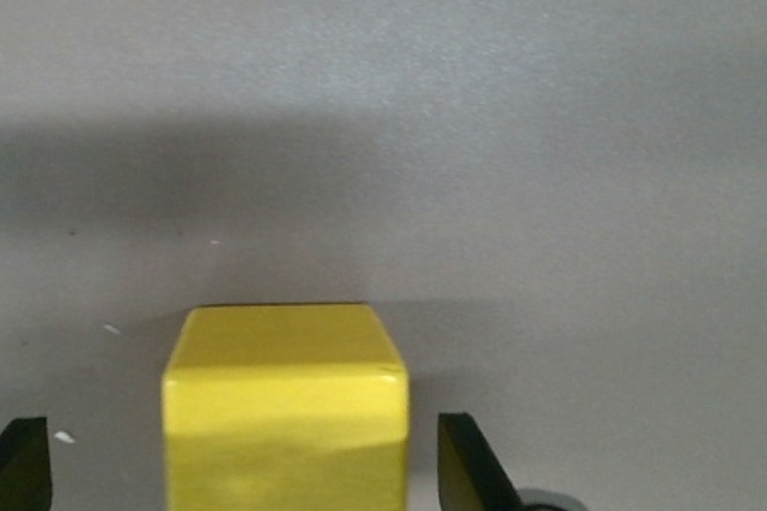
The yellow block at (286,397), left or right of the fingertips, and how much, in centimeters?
1.0 cm to the right
